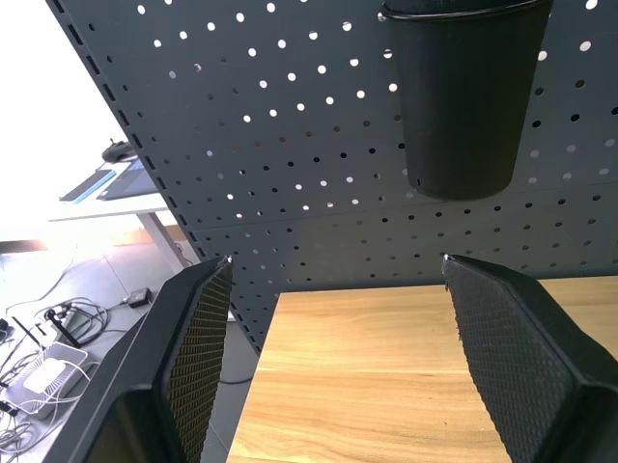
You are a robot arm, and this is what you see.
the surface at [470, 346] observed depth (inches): 3.6
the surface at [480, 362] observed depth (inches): 3.3
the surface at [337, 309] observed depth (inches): 16.2
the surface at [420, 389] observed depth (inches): 12.5
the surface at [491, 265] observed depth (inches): 3.5
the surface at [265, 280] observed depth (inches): 17.9
